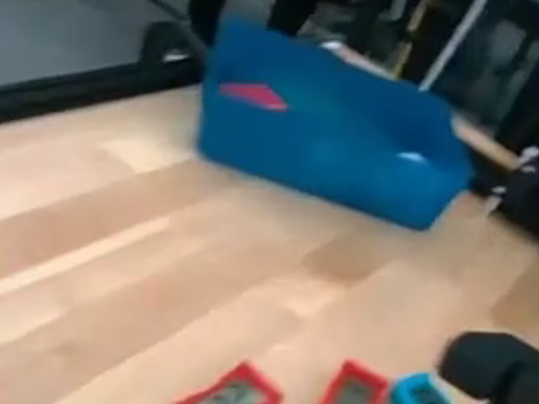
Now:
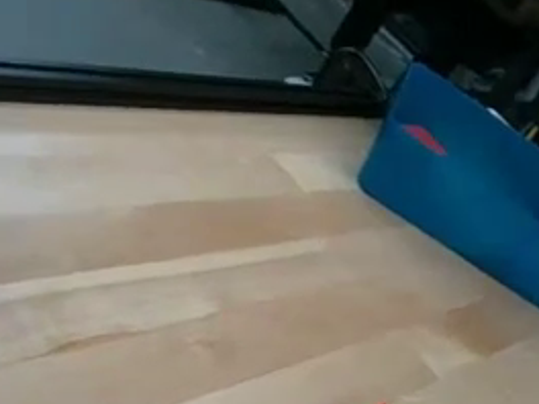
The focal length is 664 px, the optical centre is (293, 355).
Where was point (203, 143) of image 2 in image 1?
[23, 153]
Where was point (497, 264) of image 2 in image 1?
[351, 195]
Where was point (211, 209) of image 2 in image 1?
[42, 216]
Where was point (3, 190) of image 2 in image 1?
out of view
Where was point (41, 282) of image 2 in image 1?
out of view
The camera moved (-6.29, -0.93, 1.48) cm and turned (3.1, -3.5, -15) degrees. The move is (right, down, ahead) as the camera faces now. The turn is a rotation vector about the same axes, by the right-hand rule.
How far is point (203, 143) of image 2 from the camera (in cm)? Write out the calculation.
In image 1: (23, 153)
Lens distortion: small
Without the rotation = (23, 153) rotated by (-3.1, 3.5, 15) degrees = (127, 140)
Shift in x = 127 − 203 = -76 px
Pixels from centre = 127 − 293 = -166 px
Depth = (focal length × move right − pixels from centre × move ahead) / shift = (664 × (-6.29) − (-166) × 1.48) / (-76) = (-4176.56 − (-245.68)) / (-76) = -3930.88 / (-76) = 51.7 cm
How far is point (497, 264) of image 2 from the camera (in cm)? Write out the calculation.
In image 1: (351, 195)
Lens distortion: small
Without the rotation = (351, 195) rotated by (-3.1, 3.5, 15) degrees = (426, 257)
Shift in x = 426 − 497 = -71 px
Pixels from centre = 426 − 293 = 133 px
Depth = (focal length × move right − pixels from centre × move ahead) / shift = (664 × (-6.29) − 133 × 1.48) / (-71) = (-4176.56 − 196.84) / (-71) = -4373.4 / (-71) = 61.6 cm
